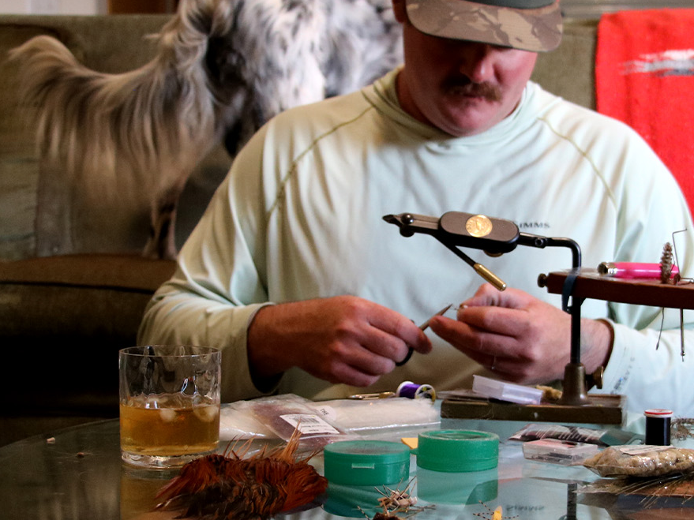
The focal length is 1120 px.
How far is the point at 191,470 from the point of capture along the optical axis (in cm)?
79

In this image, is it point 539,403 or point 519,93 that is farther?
point 519,93

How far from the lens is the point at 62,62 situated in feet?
7.63

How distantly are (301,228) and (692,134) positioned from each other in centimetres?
91

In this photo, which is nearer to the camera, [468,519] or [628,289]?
[468,519]

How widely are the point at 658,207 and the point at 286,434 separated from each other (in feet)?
2.11

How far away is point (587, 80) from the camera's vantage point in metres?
2.11

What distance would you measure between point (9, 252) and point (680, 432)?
1.60m

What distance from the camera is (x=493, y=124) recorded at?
139 centimetres

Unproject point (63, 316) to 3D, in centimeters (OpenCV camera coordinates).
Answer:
(-45, 9, 182)

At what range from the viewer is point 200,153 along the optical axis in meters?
2.22

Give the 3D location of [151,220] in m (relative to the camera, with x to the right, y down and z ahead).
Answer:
(-0.37, -0.07, 2.22)

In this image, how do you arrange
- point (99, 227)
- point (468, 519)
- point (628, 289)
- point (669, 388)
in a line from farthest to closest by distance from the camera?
point (99, 227), point (669, 388), point (628, 289), point (468, 519)

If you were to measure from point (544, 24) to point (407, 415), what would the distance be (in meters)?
0.49

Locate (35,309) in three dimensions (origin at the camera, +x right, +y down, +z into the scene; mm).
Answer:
(-494, 81, 1833)

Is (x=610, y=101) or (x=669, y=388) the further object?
(x=610, y=101)

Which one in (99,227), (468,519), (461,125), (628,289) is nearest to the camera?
(468,519)

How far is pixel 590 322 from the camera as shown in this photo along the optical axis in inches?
44.9

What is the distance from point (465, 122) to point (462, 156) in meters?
0.06

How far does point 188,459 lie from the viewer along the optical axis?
88cm

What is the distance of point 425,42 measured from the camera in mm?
1319

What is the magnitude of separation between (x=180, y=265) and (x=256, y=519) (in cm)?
73

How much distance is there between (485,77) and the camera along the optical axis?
1.28m
